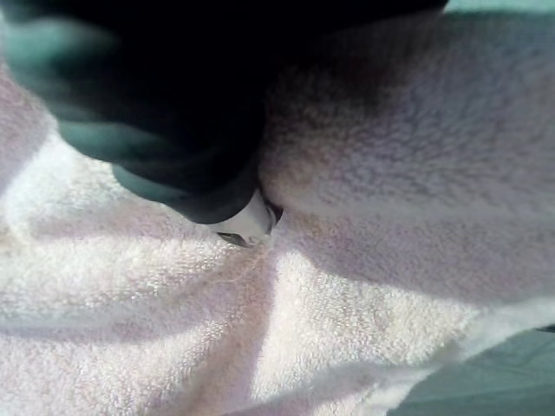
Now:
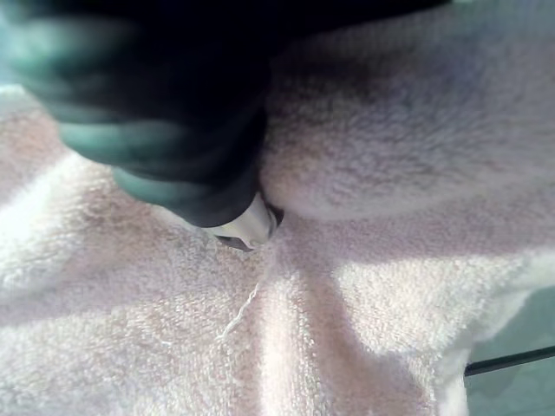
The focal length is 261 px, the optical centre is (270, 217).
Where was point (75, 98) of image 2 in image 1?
on the gripper
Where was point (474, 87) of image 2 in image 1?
moved
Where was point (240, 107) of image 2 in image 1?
on the gripper
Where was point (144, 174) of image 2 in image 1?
on the gripper
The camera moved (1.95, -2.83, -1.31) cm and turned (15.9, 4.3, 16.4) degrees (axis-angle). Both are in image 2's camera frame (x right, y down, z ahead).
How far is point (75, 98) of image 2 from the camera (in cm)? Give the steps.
Same point in image 1: it moves with the camera, so can't triangulate
Depth by eye ≈ 4.5 cm
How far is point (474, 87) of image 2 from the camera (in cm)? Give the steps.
Same point in image 1: it moved, so can't triangulate
Depth by eye ≈ 9.4 cm
